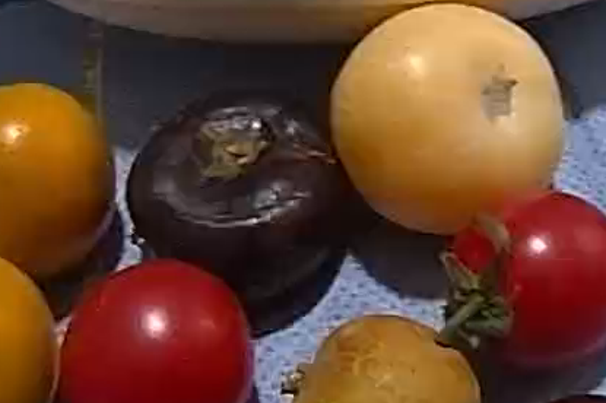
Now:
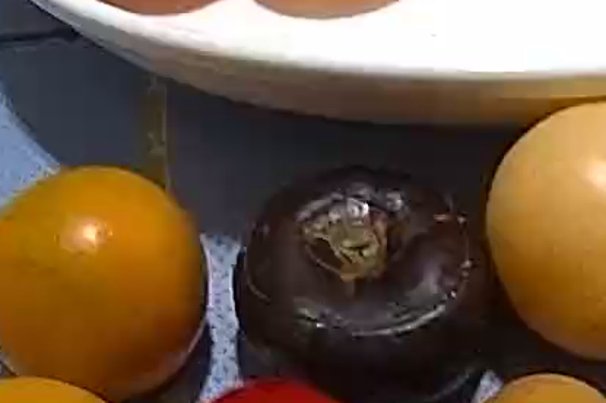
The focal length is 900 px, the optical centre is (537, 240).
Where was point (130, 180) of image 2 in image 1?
[50, 92]
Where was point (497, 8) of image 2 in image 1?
out of view
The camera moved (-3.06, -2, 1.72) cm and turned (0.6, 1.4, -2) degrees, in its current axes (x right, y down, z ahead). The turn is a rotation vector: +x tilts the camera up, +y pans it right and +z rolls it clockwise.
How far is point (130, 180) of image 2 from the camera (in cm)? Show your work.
Match in image 1: (50, 92)
Lens distortion: too large to triangulate
Depth ≈ 12.7 cm
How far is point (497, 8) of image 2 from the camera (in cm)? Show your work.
Match in image 1: out of view, so can't triangulate
Depth ≈ 20.1 cm
